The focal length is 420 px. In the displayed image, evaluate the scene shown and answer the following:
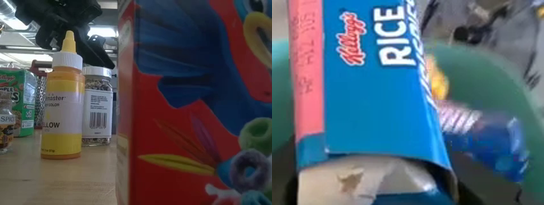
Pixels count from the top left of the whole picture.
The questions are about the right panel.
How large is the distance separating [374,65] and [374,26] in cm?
1.1

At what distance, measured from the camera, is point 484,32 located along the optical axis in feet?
5.312

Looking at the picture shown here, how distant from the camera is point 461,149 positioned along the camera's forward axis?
8.36 inches

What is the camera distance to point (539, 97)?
200.6 centimetres

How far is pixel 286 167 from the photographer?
8.1 cm

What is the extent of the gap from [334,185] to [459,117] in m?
0.163

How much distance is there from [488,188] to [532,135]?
17.9cm

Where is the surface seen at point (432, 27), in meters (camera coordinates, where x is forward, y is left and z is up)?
(1.799, -0.094, 0.318)

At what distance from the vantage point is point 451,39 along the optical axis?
1715mm

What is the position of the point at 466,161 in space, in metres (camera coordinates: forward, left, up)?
(0.092, -0.012, -0.012)

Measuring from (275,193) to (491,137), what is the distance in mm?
164

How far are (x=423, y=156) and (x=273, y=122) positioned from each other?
247 millimetres

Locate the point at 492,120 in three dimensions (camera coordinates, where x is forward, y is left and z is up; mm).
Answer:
(232, -43, -9)

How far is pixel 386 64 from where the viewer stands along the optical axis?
85 millimetres

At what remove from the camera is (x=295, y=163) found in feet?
0.272

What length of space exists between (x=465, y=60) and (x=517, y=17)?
51.63 inches

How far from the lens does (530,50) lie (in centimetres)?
149.8

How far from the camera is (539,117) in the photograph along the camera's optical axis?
252mm
